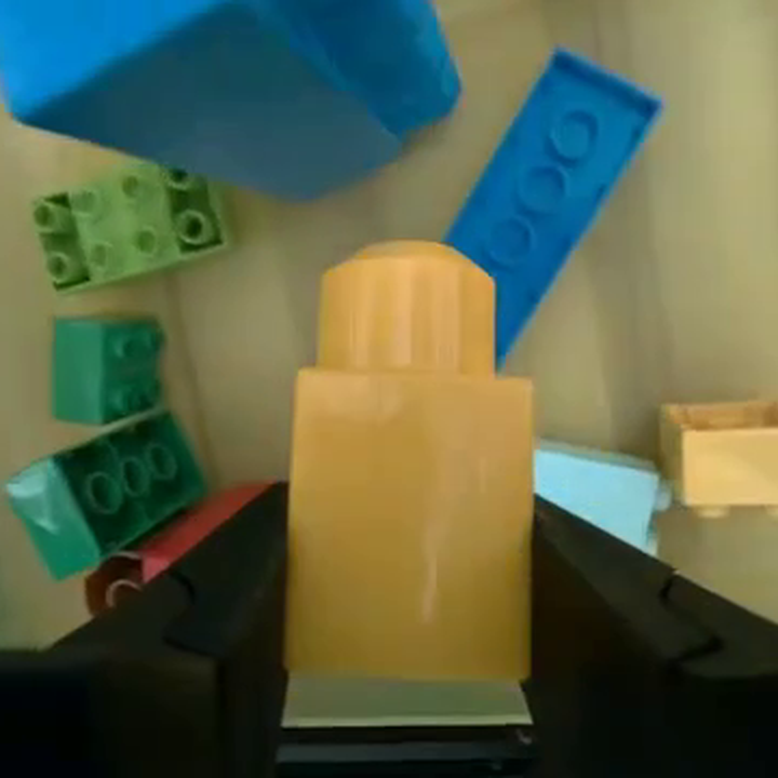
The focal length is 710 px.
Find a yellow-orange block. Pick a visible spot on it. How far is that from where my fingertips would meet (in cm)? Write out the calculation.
Where the fingertips would meet: at (403, 513), depth ≈ 10.9 cm
Yellow-orange block: at (409, 519), depth ≈ 8.8 cm
Forward = object depth - fingertip depth = 8.8 - 10.9 = -2.1 cm
Right of the fingertips ≈ -0.1 cm
Down from the fingertips ≈ -0.3 cm
Straight-line distance = √(forward² + right² + down²) = √((-2.1)² + (-0.1)² + (-0.3)²) = 2.1 cm
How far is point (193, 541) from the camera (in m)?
0.195
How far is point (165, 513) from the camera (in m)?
0.220
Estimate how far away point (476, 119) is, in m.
0.204
